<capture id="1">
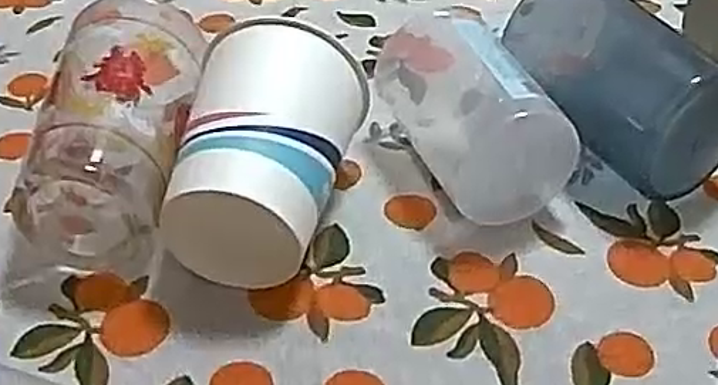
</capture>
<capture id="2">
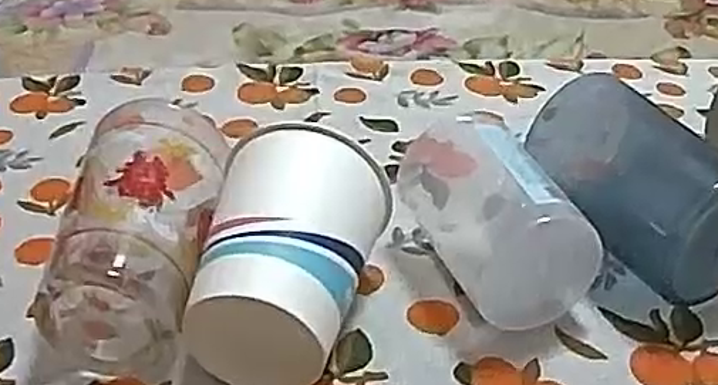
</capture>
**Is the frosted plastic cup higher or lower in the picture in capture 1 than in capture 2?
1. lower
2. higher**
2. higher

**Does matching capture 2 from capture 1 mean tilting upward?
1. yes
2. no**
1. yes

